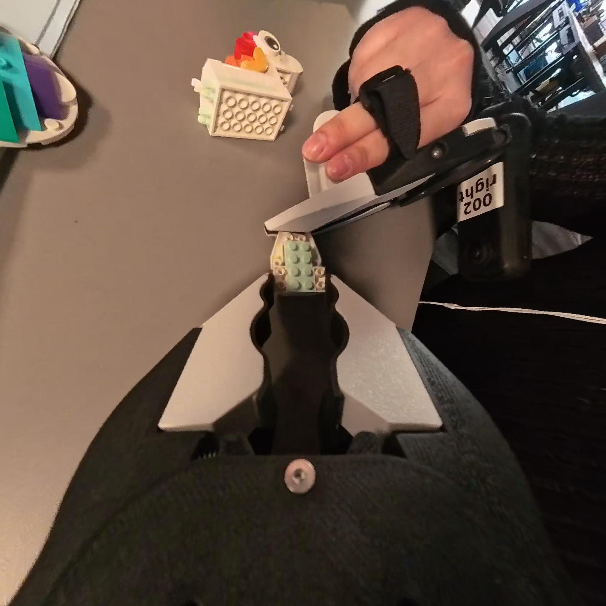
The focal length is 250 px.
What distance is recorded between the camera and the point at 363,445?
58 mm

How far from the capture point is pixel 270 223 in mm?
152

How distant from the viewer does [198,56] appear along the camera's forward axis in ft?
0.58

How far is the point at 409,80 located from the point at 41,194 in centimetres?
18.1

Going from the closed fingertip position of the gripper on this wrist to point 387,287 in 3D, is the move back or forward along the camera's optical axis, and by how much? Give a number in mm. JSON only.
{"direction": "forward", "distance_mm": 61}

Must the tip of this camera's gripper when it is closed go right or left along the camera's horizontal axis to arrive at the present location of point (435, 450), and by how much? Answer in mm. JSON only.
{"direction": "right", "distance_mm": 30}

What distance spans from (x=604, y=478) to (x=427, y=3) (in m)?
0.27

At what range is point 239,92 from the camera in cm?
14.7

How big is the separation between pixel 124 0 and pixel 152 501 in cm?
26.5

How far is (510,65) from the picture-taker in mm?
3673

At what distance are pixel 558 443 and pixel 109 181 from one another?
277 mm

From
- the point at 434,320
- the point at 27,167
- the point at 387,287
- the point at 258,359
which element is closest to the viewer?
the point at 258,359

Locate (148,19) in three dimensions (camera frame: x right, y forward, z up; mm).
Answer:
(-99, 163, 182)

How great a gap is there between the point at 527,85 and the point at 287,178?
5244mm

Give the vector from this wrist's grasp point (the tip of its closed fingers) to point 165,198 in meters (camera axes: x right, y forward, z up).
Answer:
(-0.076, -0.011, 0.043)

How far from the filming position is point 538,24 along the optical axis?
3413mm

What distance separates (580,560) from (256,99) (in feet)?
0.96

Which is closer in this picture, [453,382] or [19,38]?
[453,382]

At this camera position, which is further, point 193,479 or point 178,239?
point 178,239

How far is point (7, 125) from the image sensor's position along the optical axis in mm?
104

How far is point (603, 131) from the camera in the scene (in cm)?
24.9

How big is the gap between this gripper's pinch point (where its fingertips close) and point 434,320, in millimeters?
157

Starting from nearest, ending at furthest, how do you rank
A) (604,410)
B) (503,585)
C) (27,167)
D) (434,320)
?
1. (503,585)
2. (27,167)
3. (604,410)
4. (434,320)

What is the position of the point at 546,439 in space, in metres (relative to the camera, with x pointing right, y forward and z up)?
(0.138, 0.144, -0.077)

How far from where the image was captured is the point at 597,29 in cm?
350.9

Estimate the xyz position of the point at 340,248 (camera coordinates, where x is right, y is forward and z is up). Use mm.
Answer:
(29, 198, 42)

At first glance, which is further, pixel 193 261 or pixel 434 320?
pixel 434 320
